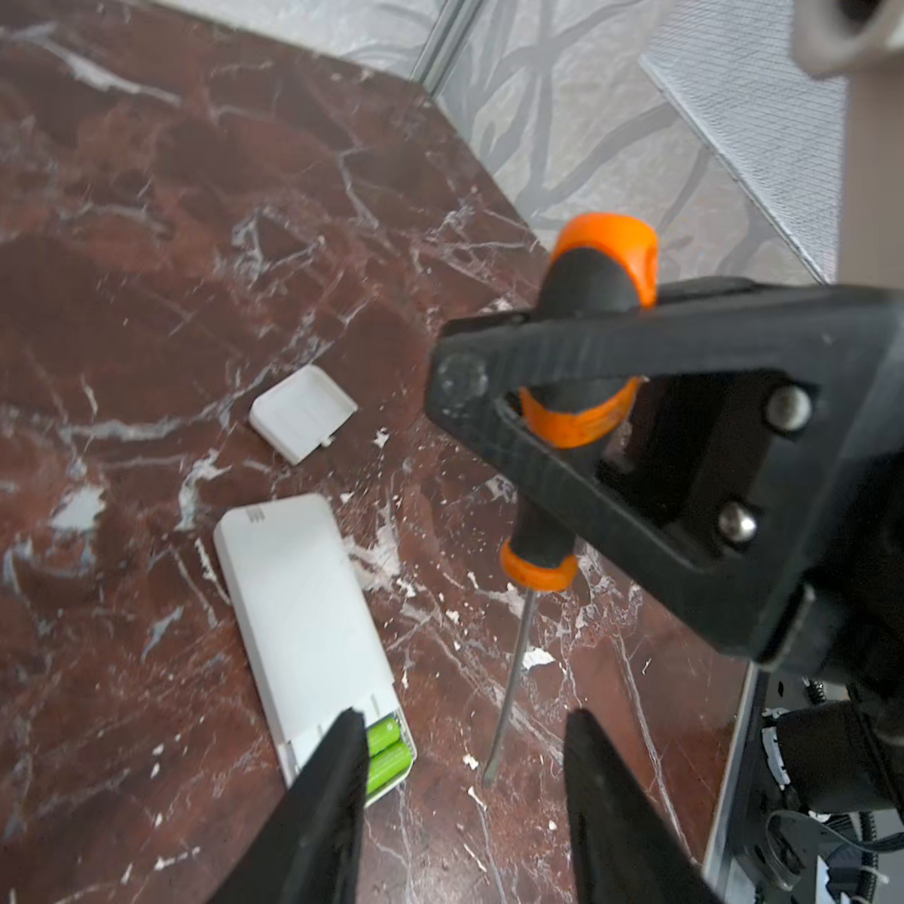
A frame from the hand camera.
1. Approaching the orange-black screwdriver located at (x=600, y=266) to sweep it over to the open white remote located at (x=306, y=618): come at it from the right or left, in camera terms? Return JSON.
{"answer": "right"}
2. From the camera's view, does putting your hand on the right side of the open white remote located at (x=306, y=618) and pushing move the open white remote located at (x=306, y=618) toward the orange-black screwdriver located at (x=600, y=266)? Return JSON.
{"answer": "no"}
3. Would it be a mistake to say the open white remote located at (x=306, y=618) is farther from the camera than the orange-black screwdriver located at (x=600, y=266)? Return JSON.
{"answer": "no"}
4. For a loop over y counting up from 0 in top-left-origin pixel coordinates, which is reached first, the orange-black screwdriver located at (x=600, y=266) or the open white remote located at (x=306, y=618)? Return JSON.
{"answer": "the orange-black screwdriver"}
